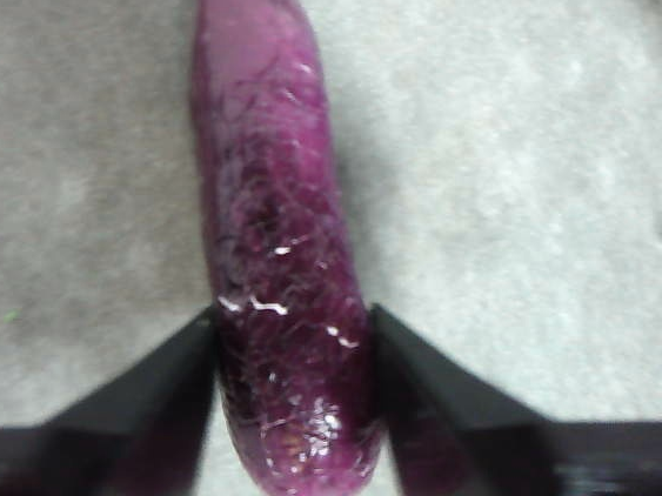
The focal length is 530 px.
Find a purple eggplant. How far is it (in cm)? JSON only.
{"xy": [298, 379], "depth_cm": 9.9}
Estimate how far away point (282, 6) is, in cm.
12.4
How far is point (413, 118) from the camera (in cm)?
16.4
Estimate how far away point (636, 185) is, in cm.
17.8
